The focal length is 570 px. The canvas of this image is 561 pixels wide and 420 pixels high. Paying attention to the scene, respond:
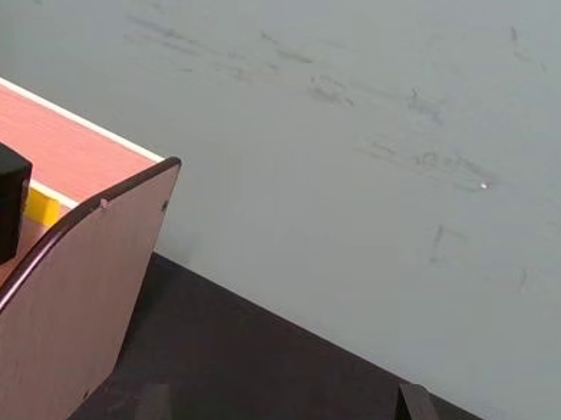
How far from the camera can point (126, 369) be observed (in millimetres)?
321

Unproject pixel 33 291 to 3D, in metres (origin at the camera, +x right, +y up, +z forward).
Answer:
(-0.082, -0.027, 0.184)

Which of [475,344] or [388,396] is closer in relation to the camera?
[388,396]

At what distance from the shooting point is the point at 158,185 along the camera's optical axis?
0.815 ft

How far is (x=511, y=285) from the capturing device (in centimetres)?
39.6

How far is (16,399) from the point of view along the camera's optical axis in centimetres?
21.0

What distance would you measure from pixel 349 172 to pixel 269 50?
0.100 meters

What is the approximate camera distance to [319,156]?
0.402 meters

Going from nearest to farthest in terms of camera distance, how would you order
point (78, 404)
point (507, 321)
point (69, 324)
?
point (69, 324)
point (78, 404)
point (507, 321)

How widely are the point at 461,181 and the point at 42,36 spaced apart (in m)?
0.327

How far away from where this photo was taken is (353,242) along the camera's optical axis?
0.417m

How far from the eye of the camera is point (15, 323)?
181 millimetres

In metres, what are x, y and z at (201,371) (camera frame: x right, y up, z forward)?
(-0.048, -0.099, 0.342)

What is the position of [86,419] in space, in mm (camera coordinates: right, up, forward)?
(-98, -107, 280)

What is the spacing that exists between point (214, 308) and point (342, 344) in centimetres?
11.1

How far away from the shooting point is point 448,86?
36.5 cm

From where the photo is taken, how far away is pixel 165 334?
1.179ft

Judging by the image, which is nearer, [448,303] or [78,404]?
[78,404]

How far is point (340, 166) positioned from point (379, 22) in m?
0.099

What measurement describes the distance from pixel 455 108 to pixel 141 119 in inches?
8.92

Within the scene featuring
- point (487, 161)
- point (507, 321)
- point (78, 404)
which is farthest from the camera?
point (507, 321)

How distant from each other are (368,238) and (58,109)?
0.763 feet

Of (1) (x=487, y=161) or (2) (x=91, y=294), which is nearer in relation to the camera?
(2) (x=91, y=294)
